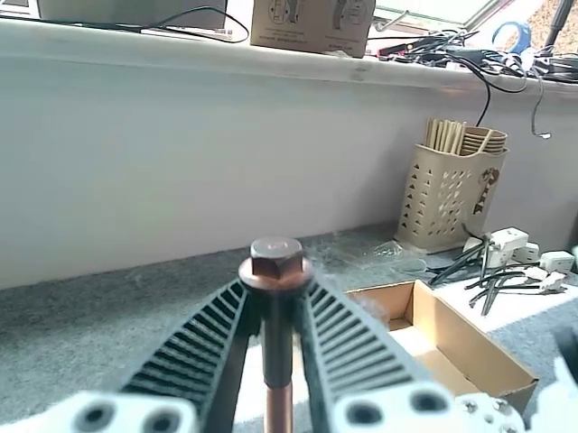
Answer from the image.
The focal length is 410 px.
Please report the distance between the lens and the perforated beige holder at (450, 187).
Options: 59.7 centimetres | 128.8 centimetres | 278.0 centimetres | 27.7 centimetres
59.7 centimetres
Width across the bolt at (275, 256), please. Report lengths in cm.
1.6 centimetres
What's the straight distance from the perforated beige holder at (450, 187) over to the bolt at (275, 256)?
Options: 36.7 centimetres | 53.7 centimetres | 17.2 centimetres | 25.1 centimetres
53.7 centimetres
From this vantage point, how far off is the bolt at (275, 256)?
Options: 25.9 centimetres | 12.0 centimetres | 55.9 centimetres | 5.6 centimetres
12.0 centimetres
